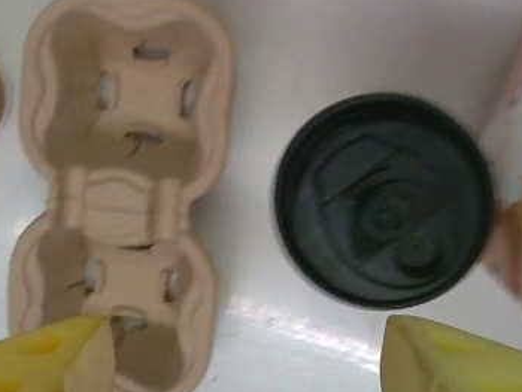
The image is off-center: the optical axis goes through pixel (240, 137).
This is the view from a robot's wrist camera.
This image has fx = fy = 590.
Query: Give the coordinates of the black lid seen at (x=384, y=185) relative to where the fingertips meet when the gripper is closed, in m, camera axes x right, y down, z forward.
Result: 0.053, -0.015, 0.127
